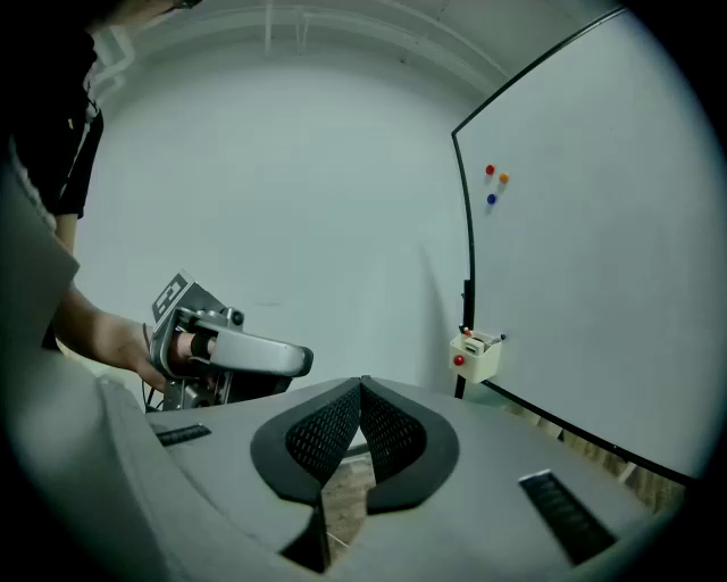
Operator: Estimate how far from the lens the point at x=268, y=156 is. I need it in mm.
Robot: Looks like 685 millimetres.
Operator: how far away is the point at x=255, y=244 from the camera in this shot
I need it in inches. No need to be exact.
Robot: Estimated at 27 inches.
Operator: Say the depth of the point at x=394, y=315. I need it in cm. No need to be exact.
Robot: 93 centimetres from the camera.
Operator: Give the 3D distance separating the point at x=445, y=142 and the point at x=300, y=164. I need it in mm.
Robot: About 1176 millimetres, straight-line.
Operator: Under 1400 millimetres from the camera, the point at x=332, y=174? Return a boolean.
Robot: true
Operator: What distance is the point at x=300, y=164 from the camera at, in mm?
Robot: It's about 741 millimetres away.
